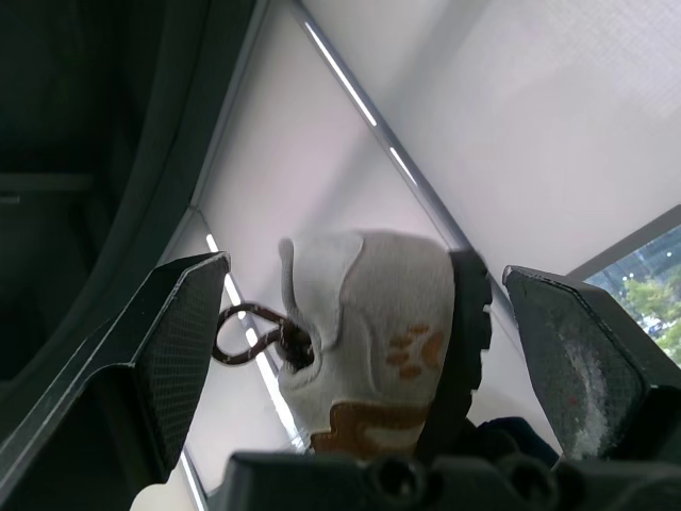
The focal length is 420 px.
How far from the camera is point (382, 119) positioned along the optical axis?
1.087m

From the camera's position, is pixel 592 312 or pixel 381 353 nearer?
pixel 592 312

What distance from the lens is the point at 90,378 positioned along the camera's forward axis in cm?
6.0

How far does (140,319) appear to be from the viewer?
0.070 metres

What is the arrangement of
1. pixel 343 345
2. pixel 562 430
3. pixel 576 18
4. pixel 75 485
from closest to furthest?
pixel 75 485 → pixel 562 430 → pixel 343 345 → pixel 576 18

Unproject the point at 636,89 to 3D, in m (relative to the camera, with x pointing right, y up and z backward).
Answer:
(0.532, 0.286, -0.733)

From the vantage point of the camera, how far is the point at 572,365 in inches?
2.98

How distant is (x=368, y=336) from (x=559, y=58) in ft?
2.928

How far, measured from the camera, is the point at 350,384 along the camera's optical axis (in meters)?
0.114

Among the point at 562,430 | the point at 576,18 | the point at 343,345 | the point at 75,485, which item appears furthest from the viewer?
the point at 576,18

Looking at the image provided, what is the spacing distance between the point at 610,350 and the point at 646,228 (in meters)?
0.898

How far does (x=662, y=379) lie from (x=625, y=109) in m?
0.881

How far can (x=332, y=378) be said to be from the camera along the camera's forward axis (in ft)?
0.381

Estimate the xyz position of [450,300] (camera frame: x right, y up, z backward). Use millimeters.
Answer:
(31, -13, -115)

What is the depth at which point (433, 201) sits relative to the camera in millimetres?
1010

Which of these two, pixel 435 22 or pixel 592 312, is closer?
pixel 592 312

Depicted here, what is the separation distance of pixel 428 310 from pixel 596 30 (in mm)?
886

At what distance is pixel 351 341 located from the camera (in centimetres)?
10.8

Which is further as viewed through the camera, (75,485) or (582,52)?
(582,52)

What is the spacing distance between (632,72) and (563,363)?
2.882ft

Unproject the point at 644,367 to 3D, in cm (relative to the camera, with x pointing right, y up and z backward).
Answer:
(4.6, -1.8, -6.2)

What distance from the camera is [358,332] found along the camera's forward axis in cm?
10.5

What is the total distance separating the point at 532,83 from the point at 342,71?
1.692ft
